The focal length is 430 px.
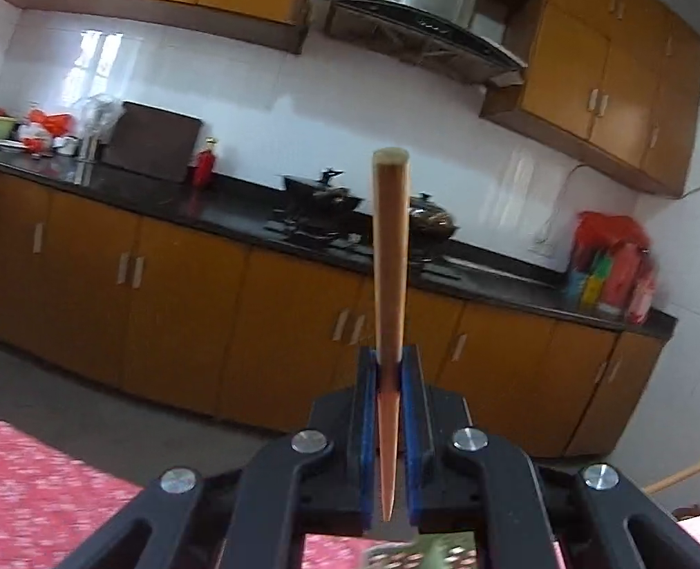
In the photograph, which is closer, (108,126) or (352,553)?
(352,553)

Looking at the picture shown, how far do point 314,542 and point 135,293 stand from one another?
3.789ft

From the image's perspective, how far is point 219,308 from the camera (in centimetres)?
137.3

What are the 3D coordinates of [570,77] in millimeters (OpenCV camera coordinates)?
(924, -871, 1472)

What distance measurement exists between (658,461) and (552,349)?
887 millimetres

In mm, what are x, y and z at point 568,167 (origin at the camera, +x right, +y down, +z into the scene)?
(1142, -606, 1964)

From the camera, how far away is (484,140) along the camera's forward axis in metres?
1.883

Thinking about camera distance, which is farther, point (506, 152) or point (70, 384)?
point (506, 152)

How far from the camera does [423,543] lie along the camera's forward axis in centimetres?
32.6

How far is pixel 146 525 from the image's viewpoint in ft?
0.196

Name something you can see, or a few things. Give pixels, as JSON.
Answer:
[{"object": "red floral tablecloth", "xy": [3, 523]}, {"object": "wooden chopstick", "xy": [390, 260]}]

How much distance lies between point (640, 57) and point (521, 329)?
1.454m

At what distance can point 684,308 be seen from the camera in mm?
1604

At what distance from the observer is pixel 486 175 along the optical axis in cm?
192.9

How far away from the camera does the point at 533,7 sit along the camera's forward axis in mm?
1464

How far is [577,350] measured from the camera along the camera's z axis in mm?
1591

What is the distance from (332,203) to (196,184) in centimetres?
65.9

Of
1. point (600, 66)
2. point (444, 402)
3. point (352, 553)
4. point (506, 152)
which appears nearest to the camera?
point (444, 402)
